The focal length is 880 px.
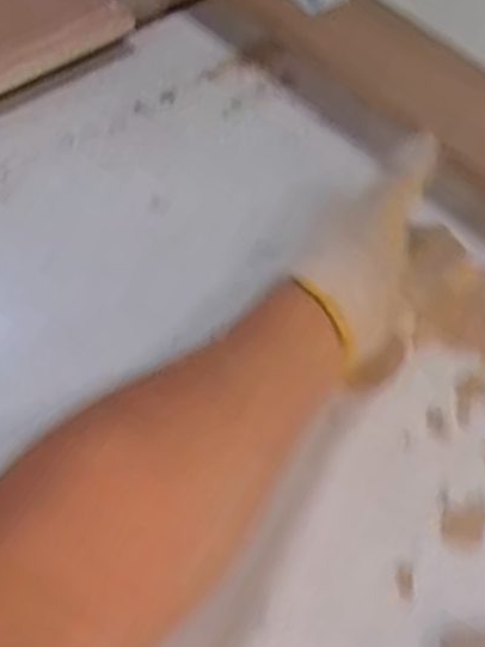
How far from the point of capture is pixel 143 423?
0.346 m

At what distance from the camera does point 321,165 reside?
0.631 meters

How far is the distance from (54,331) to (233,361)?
0.650 feet

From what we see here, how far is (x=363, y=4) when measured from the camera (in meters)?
0.645

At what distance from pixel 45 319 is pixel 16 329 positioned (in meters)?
0.019

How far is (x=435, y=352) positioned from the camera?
53.3 cm

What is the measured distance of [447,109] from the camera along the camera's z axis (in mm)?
569

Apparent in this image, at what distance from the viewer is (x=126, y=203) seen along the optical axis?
0.620 metres

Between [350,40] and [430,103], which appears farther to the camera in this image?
[350,40]

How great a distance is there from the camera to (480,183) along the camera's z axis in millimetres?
572

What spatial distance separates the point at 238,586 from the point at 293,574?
0.028m

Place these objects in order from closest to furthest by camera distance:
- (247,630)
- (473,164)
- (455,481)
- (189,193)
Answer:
(247,630), (455,481), (473,164), (189,193)

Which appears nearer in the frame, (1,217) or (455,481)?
(455,481)

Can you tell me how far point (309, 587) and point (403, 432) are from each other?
10.5cm

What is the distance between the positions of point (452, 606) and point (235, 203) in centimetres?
30.8

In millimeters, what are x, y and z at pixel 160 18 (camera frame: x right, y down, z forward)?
(-72, -268, 755)

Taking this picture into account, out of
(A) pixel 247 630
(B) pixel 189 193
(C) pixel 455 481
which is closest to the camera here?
(A) pixel 247 630

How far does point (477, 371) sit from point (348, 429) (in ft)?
0.293

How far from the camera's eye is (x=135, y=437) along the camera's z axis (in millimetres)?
340

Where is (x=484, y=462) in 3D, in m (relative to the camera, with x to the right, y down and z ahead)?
(0.132, 0.075, 0.487)

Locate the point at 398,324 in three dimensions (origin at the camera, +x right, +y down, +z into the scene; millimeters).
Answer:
(96, 0, 539)

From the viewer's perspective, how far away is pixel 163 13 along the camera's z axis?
0.770m
